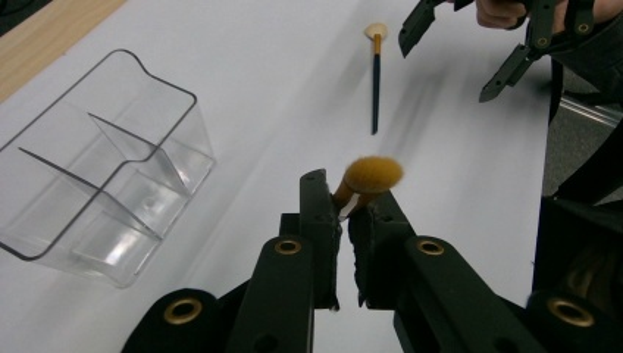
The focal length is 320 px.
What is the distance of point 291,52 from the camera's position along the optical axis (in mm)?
360

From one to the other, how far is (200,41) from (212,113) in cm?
10.2

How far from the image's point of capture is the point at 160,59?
0.338 m

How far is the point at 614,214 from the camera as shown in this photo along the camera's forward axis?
37.0 centimetres

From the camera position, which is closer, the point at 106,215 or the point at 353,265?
the point at 106,215

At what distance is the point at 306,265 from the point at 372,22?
39.8cm

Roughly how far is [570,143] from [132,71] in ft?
4.770

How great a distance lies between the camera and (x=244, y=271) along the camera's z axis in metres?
0.248

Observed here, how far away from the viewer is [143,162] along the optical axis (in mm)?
185

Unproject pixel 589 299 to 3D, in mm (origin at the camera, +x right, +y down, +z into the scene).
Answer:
(302, 133, 341)

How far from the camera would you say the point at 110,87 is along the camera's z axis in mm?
212

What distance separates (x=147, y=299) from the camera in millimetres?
232

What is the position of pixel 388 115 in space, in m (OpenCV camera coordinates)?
(0.082, -0.063, 0.333)

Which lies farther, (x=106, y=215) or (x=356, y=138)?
(x=356, y=138)

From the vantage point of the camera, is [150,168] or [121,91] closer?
[150,168]

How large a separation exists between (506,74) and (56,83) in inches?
15.62

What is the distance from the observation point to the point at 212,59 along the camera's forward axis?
34.4 cm
